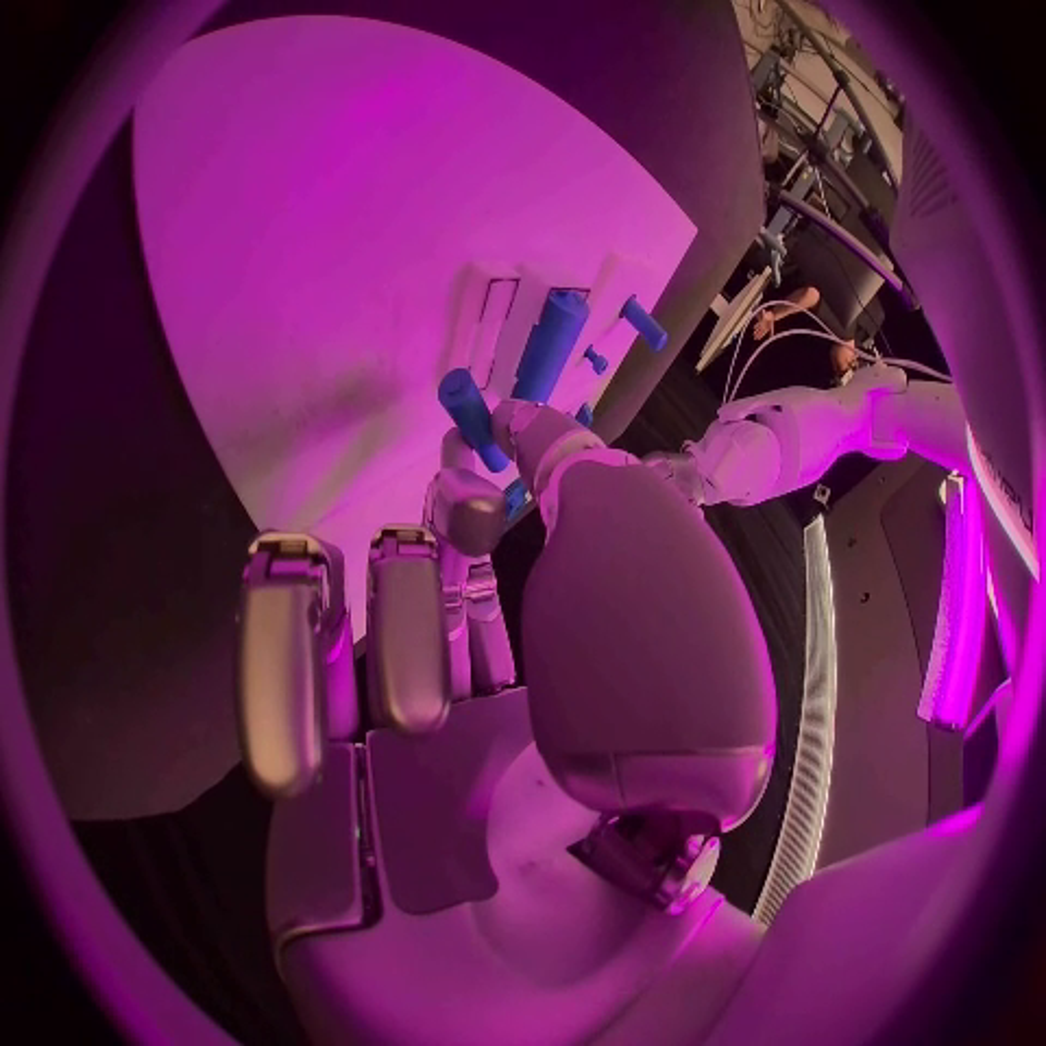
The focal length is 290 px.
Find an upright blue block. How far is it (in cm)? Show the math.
Location: (548, 341)
Edge pixels: (528, 335), (570, 355)
Span in pixels = √((570 − 528)² + (355 − 335)²) = 47 px
Actual span ≈ 2.4 cm
Depth = focal length × actual span / span in pixels = 290 × 2.4 / 47 = 14.8 cm
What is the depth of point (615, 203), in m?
0.127
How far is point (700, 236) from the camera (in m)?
0.234
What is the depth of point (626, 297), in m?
0.207
